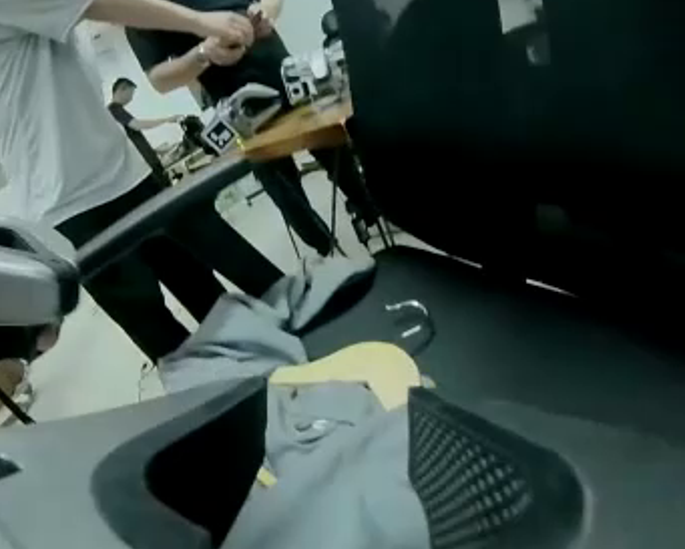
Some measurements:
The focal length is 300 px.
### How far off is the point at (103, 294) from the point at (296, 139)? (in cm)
About 53.5cm

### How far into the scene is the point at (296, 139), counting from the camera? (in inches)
About 16.6in

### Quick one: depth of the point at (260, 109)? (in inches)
About 24.3in

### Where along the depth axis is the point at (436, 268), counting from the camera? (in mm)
About 376mm

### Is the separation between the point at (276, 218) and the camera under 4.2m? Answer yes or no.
Yes

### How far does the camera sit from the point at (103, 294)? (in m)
About 0.559m

